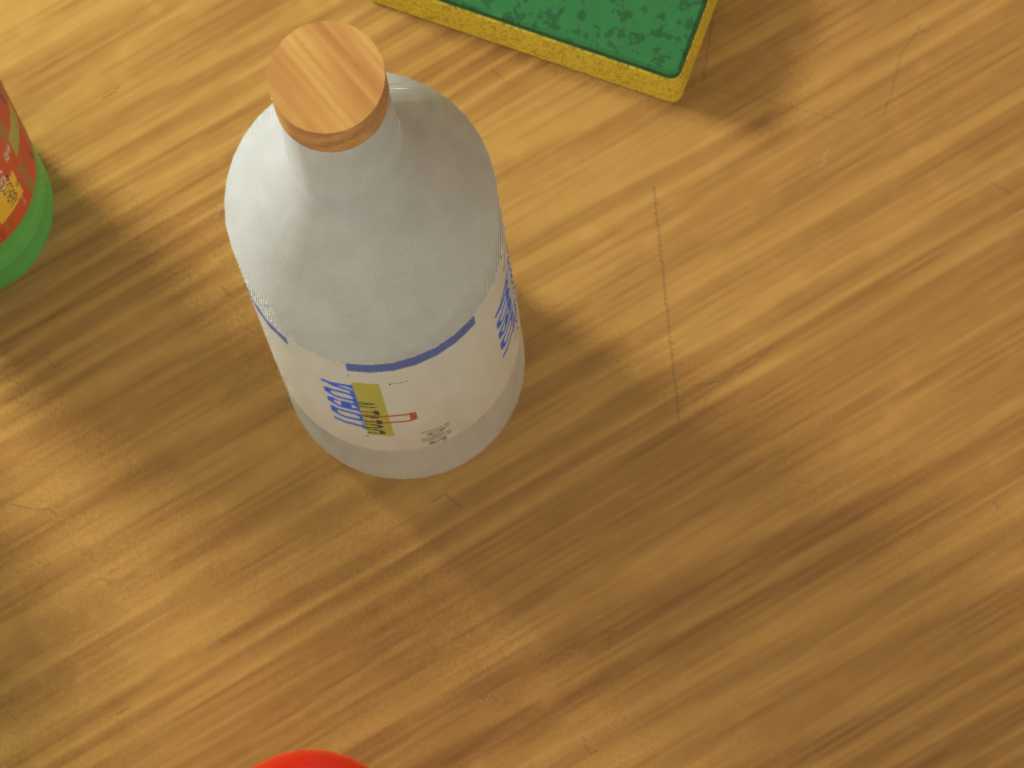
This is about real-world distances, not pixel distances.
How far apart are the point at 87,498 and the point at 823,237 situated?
247 mm

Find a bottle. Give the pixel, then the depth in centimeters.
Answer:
[376, 259], 126.9 centimeters

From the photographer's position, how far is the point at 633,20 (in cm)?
147.4

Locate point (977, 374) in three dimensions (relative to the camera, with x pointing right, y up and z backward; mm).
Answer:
(146, 3, -1475)

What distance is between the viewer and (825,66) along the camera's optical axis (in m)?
1.501

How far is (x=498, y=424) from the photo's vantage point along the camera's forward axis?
57.76 inches

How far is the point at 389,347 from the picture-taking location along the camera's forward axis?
4.306ft

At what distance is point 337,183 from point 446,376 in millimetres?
146

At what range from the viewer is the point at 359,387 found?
1357 mm

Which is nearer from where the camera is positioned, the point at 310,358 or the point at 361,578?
the point at 310,358

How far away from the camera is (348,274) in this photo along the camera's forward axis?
1.274 m

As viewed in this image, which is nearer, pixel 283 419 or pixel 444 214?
pixel 444 214

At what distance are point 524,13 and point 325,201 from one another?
0.243 m

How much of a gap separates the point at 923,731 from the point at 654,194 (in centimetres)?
19.2

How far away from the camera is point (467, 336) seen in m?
1.344

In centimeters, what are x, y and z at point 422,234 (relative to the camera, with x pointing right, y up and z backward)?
(-2.4, 4.1, -127.1)

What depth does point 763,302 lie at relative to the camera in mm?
1483

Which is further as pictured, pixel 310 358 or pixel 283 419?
pixel 283 419
